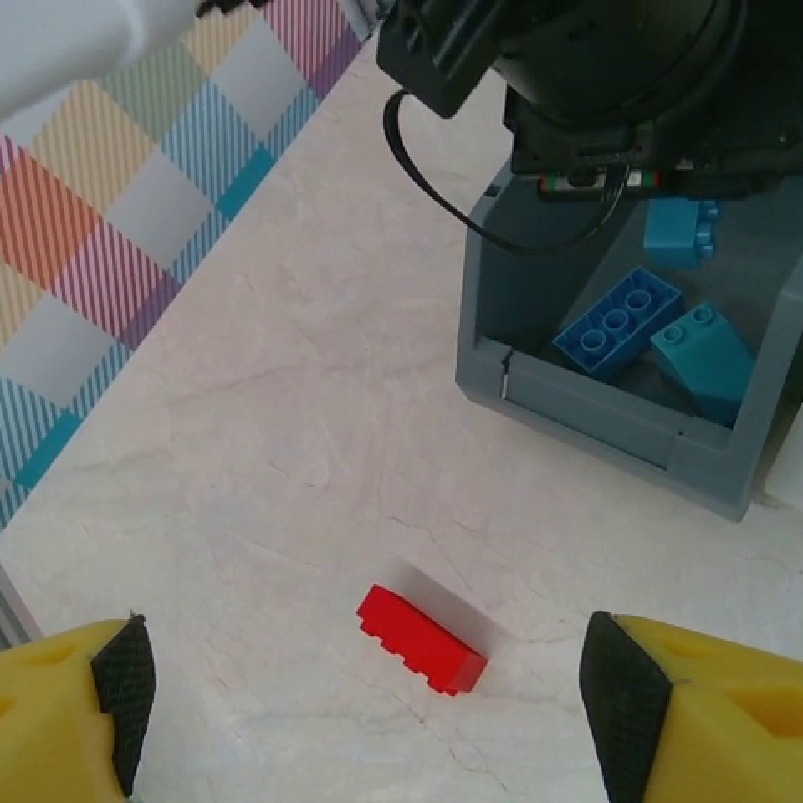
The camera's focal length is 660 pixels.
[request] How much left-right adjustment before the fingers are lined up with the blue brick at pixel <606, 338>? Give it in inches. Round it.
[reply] 5 inches to the right, more or less.
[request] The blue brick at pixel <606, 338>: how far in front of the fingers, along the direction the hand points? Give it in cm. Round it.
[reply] 26 centimetres forward.
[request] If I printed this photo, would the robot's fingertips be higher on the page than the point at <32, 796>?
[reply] Yes.
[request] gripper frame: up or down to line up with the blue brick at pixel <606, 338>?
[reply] Shift down.
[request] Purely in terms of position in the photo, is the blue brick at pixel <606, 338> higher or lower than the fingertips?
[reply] In the photo, the blue brick at pixel <606, 338> appears higher than the fingertips.
